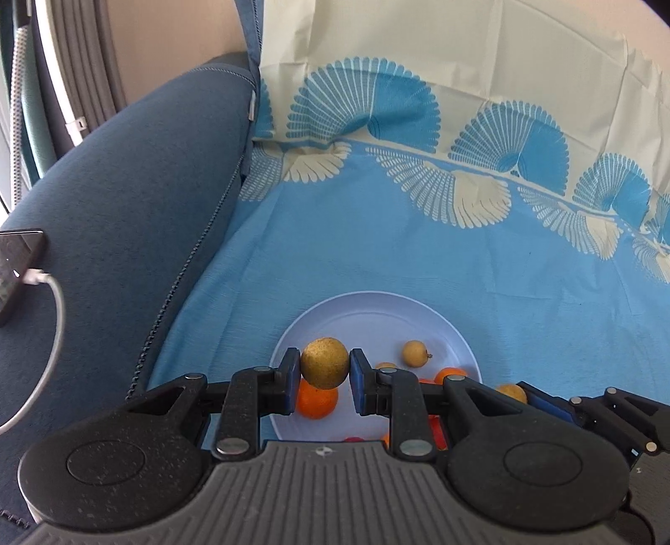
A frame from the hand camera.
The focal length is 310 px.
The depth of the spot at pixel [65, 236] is 0.170 metres.
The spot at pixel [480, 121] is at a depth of 0.434 metres.
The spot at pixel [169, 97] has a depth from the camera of 0.328 metres.
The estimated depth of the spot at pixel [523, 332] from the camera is 0.312 metres.
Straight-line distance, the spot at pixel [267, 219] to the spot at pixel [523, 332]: 0.343 metres.
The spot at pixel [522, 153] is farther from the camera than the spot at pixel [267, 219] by 0.076 metres.
